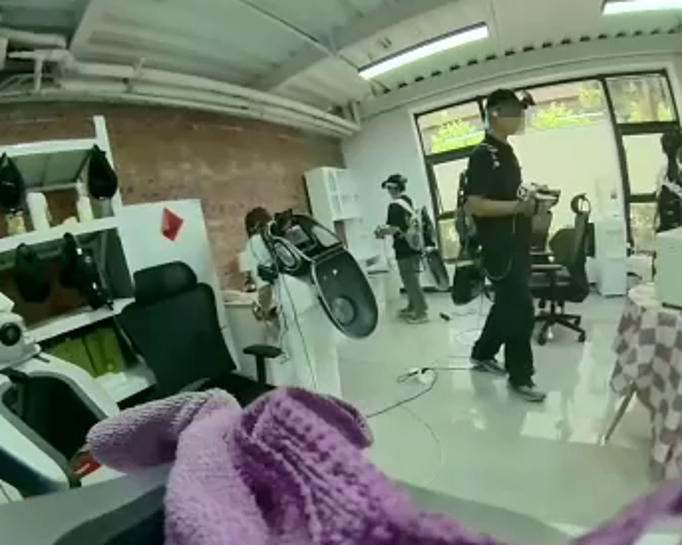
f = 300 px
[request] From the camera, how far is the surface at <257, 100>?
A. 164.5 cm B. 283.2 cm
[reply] B
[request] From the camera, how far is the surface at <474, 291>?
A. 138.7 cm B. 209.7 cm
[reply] B
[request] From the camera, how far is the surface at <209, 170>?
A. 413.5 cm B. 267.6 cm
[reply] B
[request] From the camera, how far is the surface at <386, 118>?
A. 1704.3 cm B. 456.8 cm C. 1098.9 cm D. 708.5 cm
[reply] B
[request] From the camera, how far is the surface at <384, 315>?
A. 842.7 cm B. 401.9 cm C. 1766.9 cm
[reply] B
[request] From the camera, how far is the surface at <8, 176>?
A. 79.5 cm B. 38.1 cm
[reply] A
